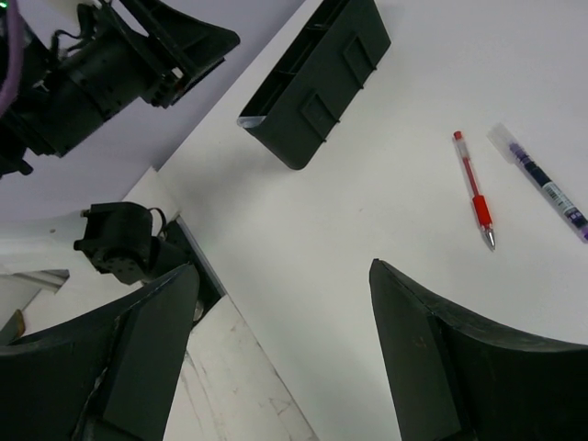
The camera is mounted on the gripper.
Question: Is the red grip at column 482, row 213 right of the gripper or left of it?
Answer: right

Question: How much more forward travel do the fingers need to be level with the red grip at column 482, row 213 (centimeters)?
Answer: 13.7cm

